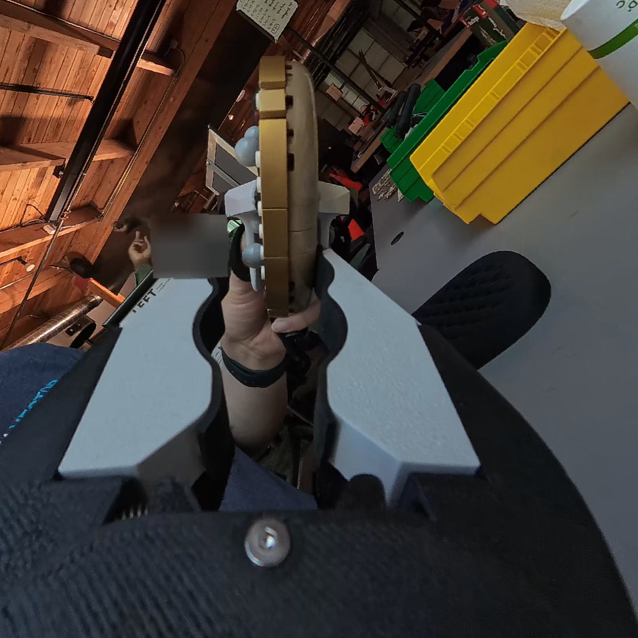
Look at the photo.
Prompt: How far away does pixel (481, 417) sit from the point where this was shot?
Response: 78 mm

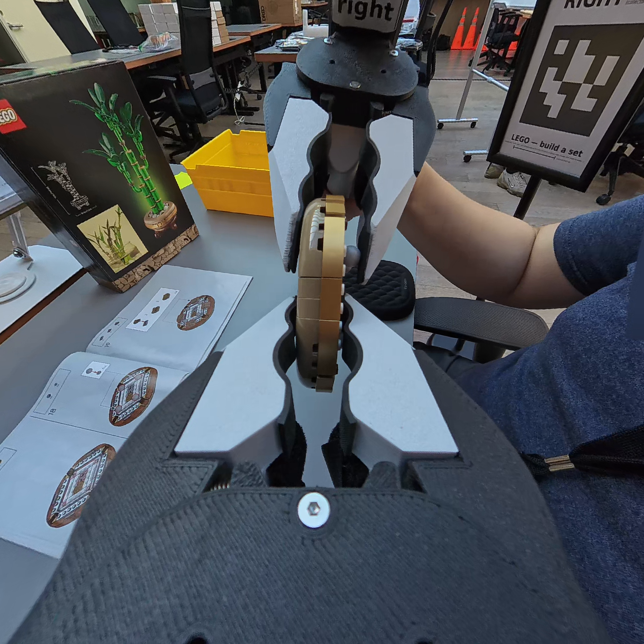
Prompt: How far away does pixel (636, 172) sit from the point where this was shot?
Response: 1930 mm

